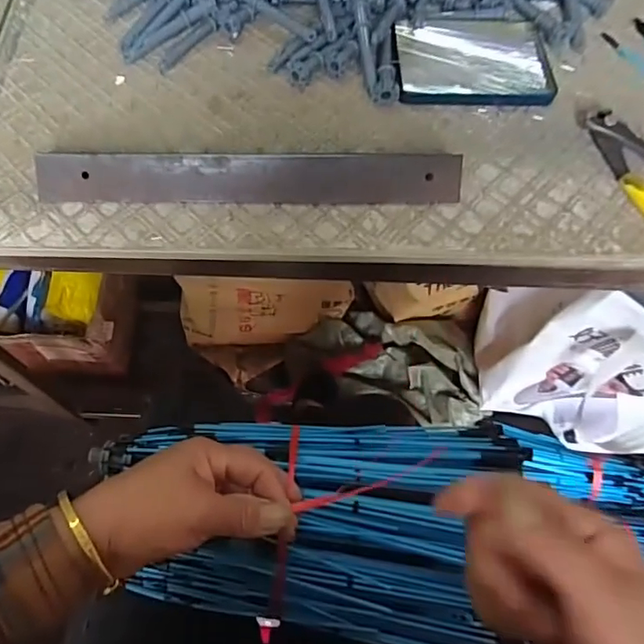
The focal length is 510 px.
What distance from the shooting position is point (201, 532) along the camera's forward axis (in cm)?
27.3

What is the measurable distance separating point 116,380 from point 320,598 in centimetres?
74.8

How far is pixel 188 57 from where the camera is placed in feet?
1.409

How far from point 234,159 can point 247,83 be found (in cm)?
10.7

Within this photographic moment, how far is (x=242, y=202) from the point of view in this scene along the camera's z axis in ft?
1.239

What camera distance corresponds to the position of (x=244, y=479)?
30.5 cm

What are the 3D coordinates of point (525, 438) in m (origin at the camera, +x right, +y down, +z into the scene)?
(0.333, 0.194, 0.950)

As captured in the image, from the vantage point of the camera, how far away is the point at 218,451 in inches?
11.81

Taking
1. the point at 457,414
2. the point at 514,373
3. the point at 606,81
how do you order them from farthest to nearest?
the point at 457,414 → the point at 514,373 → the point at 606,81

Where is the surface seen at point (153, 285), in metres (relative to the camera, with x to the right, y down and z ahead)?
(-0.394, -0.086, 1.119)

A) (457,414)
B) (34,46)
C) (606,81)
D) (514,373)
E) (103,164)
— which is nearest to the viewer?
(103,164)

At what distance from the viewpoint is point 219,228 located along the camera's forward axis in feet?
1.198

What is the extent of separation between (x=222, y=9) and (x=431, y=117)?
20.9 cm

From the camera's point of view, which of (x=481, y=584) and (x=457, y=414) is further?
(x=457, y=414)

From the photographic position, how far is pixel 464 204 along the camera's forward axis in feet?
1.316

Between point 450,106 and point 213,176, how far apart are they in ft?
0.704

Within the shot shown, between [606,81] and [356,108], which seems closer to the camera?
[356,108]

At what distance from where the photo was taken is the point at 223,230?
36.5cm

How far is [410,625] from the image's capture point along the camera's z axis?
0.369 m

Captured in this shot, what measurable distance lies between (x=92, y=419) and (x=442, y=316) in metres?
0.710

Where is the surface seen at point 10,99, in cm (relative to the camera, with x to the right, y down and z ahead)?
(-26.9, -19.2, 38.9)

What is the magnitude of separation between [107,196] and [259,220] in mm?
118

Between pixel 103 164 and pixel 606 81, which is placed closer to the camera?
pixel 103 164
